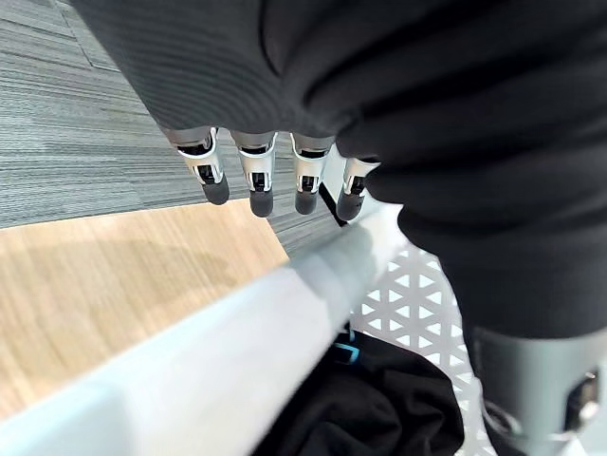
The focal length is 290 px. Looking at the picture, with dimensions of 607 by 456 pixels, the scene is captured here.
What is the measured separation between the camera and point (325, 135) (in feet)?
0.34

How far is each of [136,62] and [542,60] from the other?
8.0cm

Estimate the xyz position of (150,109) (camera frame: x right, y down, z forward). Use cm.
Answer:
(-4.8, -3.8, 8.6)

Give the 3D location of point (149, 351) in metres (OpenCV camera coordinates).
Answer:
(-0.048, 0.034, 0.085)

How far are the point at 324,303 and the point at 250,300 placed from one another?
0.03m

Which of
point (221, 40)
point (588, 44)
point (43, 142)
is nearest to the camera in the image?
point (588, 44)

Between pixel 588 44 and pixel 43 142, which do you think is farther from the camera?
pixel 43 142

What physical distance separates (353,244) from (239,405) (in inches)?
3.07

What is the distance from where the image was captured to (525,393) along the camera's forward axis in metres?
0.06

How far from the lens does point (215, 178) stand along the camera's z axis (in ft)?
0.50

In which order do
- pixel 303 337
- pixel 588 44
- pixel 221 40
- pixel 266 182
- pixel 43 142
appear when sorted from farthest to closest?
pixel 43 142
pixel 266 182
pixel 303 337
pixel 221 40
pixel 588 44

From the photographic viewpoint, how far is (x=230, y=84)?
72 mm

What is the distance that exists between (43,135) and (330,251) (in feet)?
2.43

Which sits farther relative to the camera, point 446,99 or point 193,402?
point 193,402

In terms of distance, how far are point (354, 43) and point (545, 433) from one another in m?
0.09

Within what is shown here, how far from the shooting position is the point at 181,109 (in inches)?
3.29

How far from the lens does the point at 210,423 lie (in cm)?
7.8

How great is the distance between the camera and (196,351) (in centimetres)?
8.6

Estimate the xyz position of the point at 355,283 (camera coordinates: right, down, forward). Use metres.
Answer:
(0.019, 0.020, 0.123)

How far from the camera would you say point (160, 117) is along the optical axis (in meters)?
0.09

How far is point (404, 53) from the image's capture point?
46 millimetres

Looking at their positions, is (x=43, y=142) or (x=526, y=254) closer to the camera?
(x=526, y=254)

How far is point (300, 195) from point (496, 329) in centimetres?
13.1
